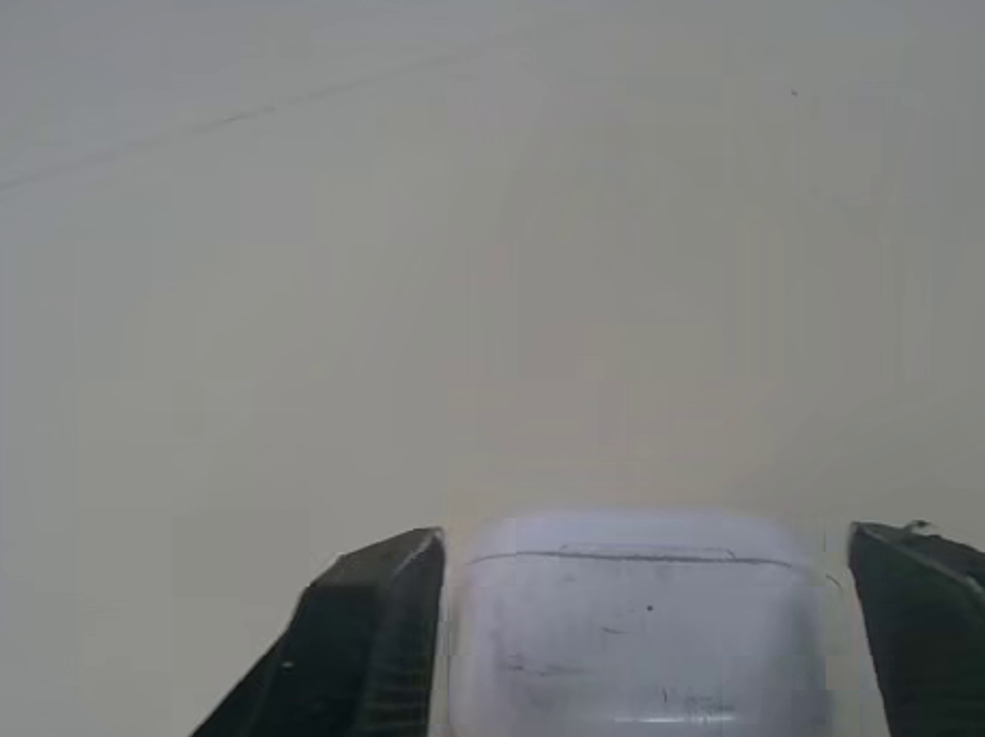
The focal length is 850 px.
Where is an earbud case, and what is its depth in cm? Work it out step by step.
Pixel: (637, 654)
Edge pixels: (450, 658), (824, 658)
Apparent size = 824 - 450 = 374 px
Physical size: about 4.7 cm
Distance from the camera = focal length * physical size / apparent size = 850 * 4.7 / 374 = 10.7 cm
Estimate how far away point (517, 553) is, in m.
0.109
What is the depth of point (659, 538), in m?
0.110
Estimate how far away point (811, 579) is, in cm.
11.1
